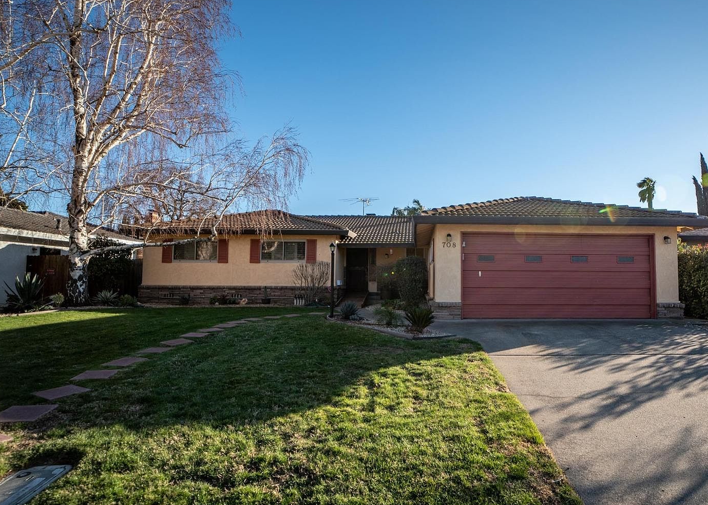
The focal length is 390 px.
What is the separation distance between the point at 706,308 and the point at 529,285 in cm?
434

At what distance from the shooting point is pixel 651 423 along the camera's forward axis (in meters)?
3.71

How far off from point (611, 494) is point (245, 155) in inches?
441

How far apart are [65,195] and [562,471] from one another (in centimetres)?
1314

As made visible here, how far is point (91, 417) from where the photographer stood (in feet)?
11.8

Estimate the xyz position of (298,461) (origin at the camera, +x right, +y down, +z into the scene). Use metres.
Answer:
(-0.40, 1.52, 2.82)

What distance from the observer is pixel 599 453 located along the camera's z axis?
3.13 meters

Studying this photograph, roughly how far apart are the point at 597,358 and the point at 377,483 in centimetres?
507

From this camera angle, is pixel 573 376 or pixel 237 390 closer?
pixel 237 390

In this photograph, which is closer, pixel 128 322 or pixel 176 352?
pixel 176 352

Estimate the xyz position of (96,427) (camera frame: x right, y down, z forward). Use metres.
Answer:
(-2.23, 1.51, 3.38)

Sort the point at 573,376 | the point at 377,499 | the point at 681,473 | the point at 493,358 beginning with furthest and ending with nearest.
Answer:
the point at 493,358, the point at 573,376, the point at 681,473, the point at 377,499

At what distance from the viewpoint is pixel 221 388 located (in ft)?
14.5

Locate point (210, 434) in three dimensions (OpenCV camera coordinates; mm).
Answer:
(-1175, 1500, 3206)

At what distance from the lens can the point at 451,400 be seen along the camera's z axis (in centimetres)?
413

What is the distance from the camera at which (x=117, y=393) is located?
13.8 ft

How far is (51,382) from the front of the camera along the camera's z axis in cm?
463

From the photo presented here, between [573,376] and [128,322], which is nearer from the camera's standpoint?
[573,376]

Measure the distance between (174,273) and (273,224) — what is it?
512 cm

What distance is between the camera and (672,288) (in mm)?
10264

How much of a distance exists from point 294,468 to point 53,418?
2.50 metres

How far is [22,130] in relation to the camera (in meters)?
9.97

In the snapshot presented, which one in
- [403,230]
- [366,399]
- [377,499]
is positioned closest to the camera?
[377,499]
